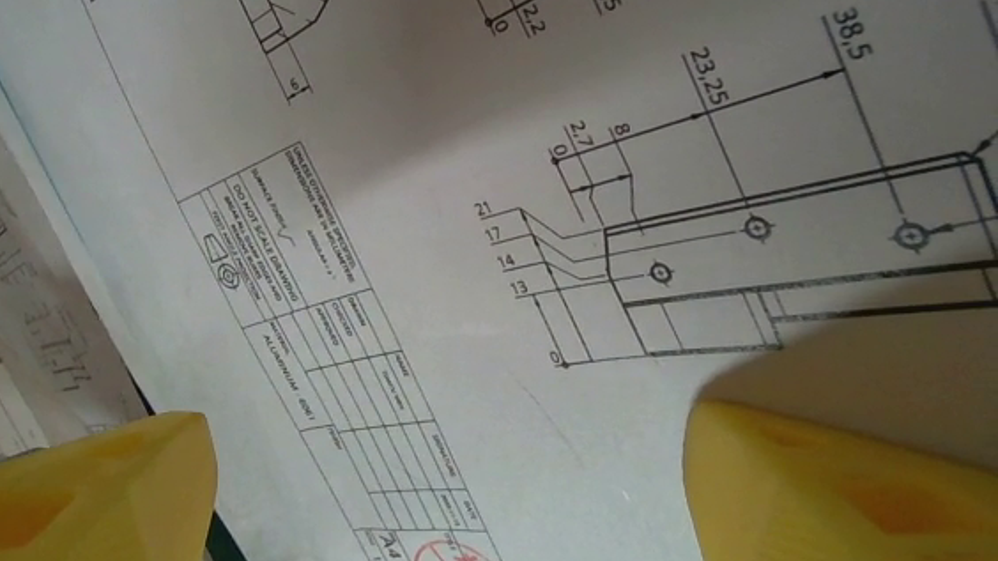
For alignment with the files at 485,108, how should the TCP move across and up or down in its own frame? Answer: Right 0.01 m, up 0.04 m.
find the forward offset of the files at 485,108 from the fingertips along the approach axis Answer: 0.02 m.
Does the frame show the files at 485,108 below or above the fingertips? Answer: Above.
